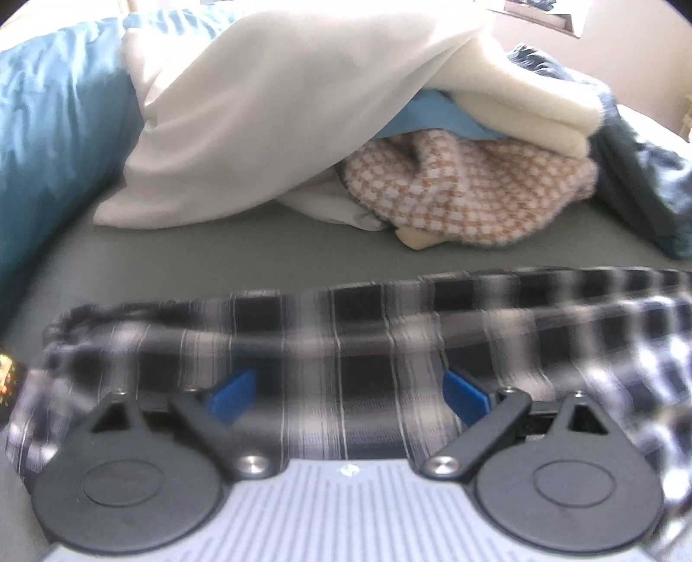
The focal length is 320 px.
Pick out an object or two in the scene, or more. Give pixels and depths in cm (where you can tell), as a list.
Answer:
- black-and-white plaid shirt (346,337): 19.9 cm
- cream garment (277,113): 19.8 cm
- grey bed (260,255): 25.3 cm
- teal duvet (52,130)

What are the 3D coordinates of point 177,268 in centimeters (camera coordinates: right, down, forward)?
(-14.5, -2.8, 25.2)

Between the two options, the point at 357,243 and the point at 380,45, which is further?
the point at 357,243

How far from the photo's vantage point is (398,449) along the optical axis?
6.32 inches

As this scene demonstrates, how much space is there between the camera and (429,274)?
233 millimetres

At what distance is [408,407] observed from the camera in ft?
0.574

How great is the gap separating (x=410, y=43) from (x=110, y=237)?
0.339 m

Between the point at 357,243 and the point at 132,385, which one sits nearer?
the point at 132,385

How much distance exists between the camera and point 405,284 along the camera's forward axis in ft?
0.686

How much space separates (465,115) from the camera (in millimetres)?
221

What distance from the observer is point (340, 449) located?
0.161 m

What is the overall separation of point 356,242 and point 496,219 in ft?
0.377

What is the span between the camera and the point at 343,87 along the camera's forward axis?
0.597 feet

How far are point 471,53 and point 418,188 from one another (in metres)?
0.115

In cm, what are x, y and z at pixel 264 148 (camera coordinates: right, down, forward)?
(-6.1, -11.3, 21.9)

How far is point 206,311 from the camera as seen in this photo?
0.204 metres

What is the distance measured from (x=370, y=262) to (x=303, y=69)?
15.0 cm
